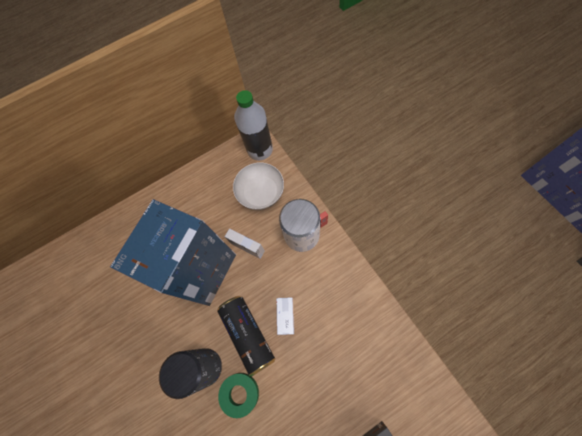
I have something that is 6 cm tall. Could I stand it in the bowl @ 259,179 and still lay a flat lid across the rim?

No

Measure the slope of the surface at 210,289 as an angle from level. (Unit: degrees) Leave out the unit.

90

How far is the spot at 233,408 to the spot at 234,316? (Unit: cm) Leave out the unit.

15

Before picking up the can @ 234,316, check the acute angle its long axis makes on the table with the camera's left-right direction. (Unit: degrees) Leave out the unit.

59

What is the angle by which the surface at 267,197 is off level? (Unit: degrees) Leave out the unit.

0

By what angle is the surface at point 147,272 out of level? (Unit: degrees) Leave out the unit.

0

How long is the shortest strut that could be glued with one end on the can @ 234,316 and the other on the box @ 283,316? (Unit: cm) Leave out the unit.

2

